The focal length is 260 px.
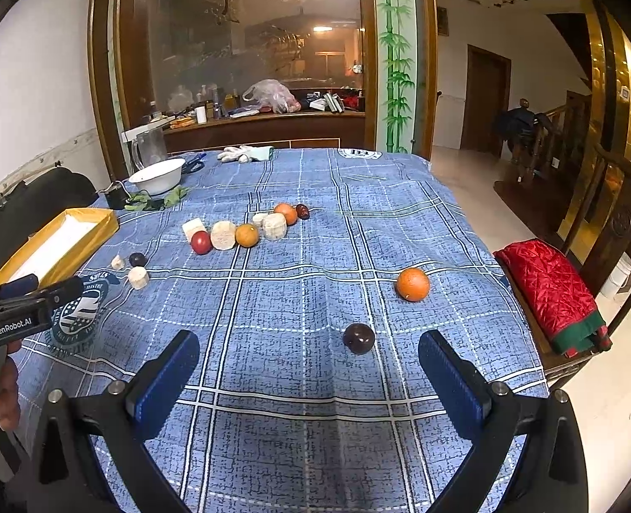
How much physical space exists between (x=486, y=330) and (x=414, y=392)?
91 mm

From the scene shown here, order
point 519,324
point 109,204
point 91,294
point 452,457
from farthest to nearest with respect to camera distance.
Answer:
1. point 109,204
2. point 91,294
3. point 519,324
4. point 452,457

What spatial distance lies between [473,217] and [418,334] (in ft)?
7.119

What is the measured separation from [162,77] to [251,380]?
156.4 cm

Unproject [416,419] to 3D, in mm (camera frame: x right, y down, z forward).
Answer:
(78, 122, 157)

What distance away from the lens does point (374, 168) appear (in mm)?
555

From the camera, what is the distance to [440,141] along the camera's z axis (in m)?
3.650

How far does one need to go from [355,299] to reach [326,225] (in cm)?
15.1

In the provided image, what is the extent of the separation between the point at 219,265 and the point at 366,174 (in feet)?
1.222

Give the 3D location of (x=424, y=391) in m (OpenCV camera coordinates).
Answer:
(0.089, 0.108, 0.176)

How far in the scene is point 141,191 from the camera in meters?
0.487

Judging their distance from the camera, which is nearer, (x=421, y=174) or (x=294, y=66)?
(x=421, y=174)

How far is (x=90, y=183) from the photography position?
1007mm

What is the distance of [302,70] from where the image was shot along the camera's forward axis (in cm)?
93.6

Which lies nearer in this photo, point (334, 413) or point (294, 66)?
point (334, 413)

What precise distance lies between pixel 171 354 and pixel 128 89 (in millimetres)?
1535

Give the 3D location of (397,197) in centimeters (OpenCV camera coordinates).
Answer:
(14.6, -10.5, 43.8)

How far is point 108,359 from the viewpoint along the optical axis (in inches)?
7.08

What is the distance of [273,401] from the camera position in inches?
6.95

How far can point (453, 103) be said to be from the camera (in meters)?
3.228

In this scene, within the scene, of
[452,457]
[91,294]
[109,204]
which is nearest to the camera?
[452,457]

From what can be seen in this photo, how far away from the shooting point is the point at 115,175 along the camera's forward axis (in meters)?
1.195
